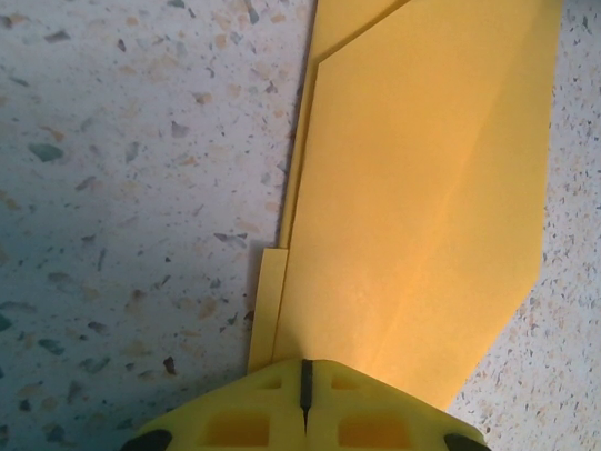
Q: Which one's nearer, the spot at pixel (x=573, y=170) or the paper at (x=422, y=182)?
A: paper at (x=422, y=182)
Q: Tell me the distance from the viewpoint to the spot at pixel (x=369, y=21). Answer in centimeters. Roughly is fine.
A: 10
Q: Check whether the distance from the camera to the spot at pixel (x=399, y=147) is below 20 cm. Reply YES or NO.
A: YES.
Q: What's the depth to the spot at pixel (x=519, y=337) (centimeters)? Roughly is fine.
A: 14
